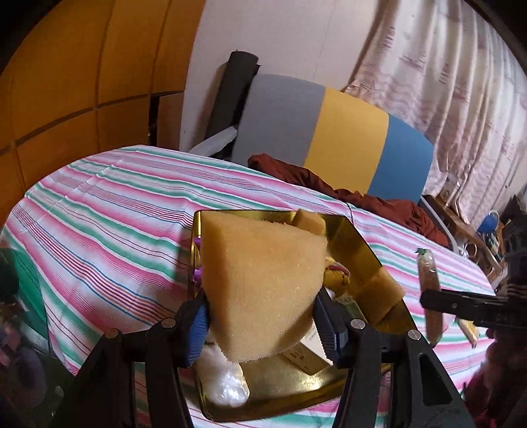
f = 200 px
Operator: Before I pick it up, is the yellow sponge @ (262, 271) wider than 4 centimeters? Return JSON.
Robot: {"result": true}
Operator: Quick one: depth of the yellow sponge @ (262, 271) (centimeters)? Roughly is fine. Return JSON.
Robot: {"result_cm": 9}
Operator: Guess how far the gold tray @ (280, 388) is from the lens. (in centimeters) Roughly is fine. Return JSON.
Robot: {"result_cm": 17}
